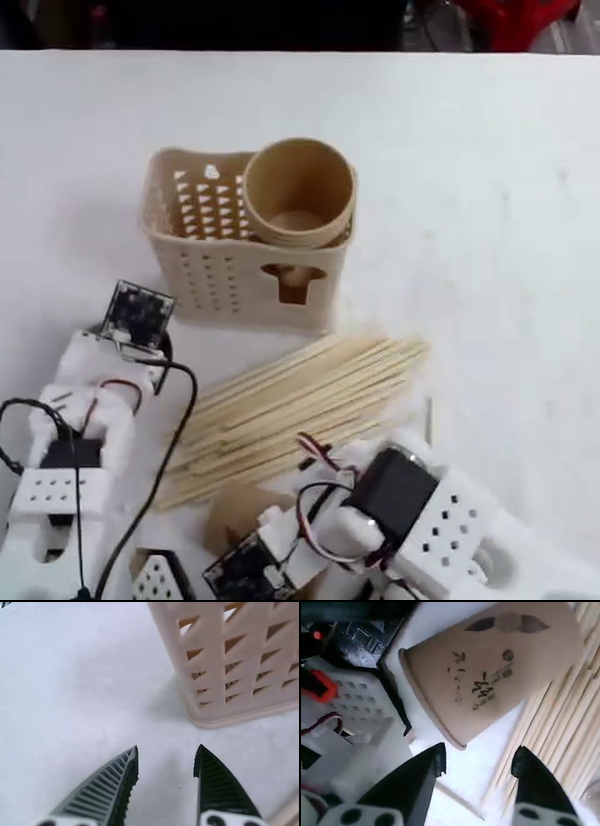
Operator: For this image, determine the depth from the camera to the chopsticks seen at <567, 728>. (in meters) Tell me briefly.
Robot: Roughly 0.188m from the viewpoint.
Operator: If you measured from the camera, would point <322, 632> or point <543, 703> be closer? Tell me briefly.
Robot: It's point <322, 632>.
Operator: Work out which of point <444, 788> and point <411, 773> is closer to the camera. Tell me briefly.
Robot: The closer one is point <411, 773>.
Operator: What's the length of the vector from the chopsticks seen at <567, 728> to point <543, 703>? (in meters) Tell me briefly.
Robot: Roughly 0.035m in a straight line.
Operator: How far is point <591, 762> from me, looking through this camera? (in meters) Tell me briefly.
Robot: That's 0.204m.
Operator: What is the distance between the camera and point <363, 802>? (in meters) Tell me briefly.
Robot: I'd say 0.081m.
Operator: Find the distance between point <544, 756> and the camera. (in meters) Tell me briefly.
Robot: Depth: 0.200m.
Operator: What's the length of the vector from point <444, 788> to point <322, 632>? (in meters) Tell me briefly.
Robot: About 0.175m apart.
